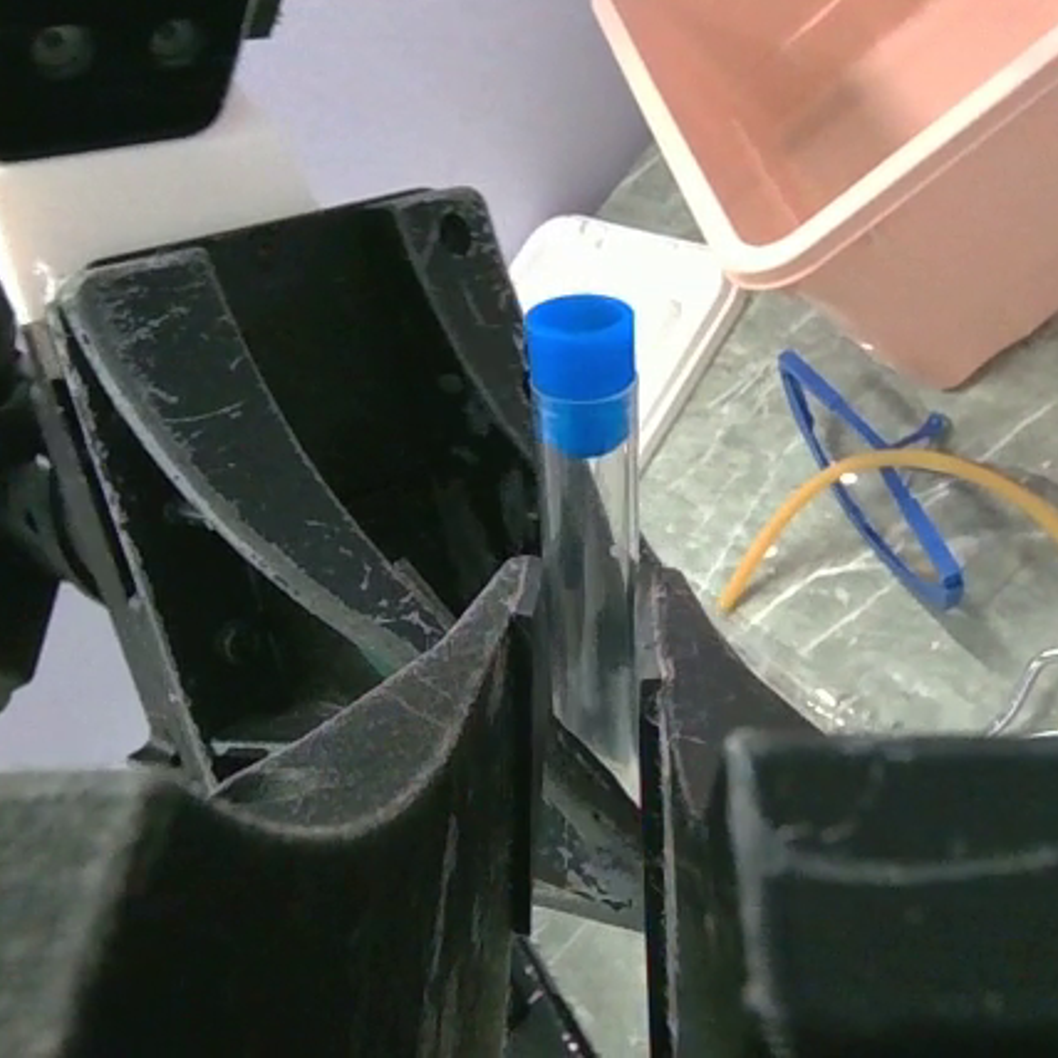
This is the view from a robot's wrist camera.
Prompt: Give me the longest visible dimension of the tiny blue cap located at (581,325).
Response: Taking its longest dimension, the tiny blue cap located at (581,325) measures about 0.019 m.

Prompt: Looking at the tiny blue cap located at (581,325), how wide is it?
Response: Side to side, the width of the tiny blue cap located at (581,325) is about 0.012 m.

